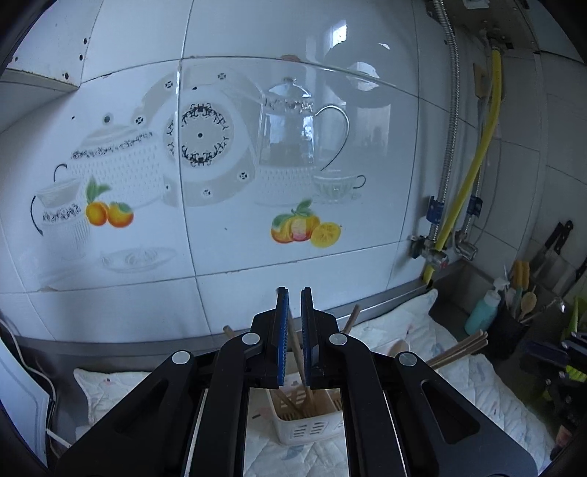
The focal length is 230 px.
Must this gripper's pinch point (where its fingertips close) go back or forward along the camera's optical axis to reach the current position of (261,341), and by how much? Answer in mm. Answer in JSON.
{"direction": "back", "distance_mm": 51}

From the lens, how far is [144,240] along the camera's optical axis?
213 millimetres

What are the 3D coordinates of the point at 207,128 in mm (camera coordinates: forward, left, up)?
(195, 88, 108)

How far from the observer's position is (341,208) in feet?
0.967

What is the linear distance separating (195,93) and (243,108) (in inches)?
2.08

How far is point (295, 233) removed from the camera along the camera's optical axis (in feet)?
0.931

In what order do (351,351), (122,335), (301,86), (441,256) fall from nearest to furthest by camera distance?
1. (351,351)
2. (301,86)
3. (122,335)
4. (441,256)

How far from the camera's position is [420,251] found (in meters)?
0.380

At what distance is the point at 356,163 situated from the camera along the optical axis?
275 mm

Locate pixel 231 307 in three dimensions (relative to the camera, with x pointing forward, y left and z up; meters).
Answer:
(0.294, 0.089, -0.097)

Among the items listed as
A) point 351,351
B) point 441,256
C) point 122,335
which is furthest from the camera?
point 441,256

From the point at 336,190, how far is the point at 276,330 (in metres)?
0.225

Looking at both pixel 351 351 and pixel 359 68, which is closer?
pixel 351 351

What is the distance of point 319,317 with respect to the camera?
3.77 inches

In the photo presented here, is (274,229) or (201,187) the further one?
(274,229)

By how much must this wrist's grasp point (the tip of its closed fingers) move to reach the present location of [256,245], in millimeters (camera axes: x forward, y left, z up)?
(140, 47, 24)

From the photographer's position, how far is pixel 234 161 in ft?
0.724

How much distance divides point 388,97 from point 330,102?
0.097 metres

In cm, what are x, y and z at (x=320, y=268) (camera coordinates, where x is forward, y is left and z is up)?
(32.5, -3.6, -4.5)

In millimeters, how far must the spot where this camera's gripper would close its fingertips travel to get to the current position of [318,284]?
211

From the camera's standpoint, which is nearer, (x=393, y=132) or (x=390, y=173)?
(x=393, y=132)

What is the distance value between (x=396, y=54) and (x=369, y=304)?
422 millimetres

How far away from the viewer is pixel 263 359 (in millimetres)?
73

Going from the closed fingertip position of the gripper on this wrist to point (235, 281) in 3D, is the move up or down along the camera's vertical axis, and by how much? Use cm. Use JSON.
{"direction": "down", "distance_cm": 2.2}

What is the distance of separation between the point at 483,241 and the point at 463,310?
0.664 feet

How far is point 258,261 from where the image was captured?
0.281 m

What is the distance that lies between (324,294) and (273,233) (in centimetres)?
14.3
